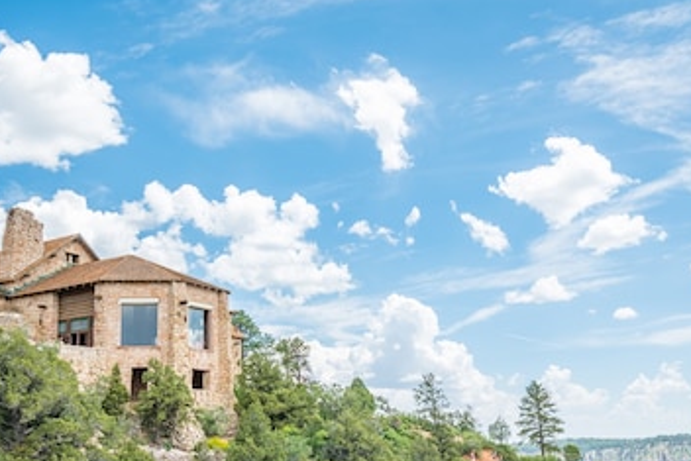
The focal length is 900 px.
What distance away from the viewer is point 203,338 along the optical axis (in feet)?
124

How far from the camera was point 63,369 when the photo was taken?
2865 cm

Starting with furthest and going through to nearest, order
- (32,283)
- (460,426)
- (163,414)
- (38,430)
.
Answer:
(460,426)
(32,283)
(163,414)
(38,430)

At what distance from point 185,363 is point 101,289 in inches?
178

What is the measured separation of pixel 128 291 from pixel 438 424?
21.8 m

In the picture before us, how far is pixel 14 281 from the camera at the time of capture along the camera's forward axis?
3899cm

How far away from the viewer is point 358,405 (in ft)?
148

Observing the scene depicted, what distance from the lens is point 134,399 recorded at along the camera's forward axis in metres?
35.5

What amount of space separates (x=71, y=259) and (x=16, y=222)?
10.3 ft

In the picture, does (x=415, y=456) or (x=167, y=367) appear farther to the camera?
(x=415, y=456)

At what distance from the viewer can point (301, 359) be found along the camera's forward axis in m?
57.2

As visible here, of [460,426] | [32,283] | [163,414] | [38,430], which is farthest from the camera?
[460,426]

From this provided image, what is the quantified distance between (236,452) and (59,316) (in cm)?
1080

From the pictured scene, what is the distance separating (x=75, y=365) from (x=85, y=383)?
77cm

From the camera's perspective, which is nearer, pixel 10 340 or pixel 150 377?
pixel 10 340

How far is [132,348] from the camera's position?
118ft

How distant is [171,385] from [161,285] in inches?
205

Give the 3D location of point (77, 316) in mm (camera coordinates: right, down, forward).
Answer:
(-10948, 3539, 36984)

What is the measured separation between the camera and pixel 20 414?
26.5 meters

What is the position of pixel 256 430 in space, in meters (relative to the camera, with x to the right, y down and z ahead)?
(-3.47, 7.78, 35.04)

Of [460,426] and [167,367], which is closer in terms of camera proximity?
[167,367]

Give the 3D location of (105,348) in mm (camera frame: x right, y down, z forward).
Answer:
(-9450, 4638, 35557)

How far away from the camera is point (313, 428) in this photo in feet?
125
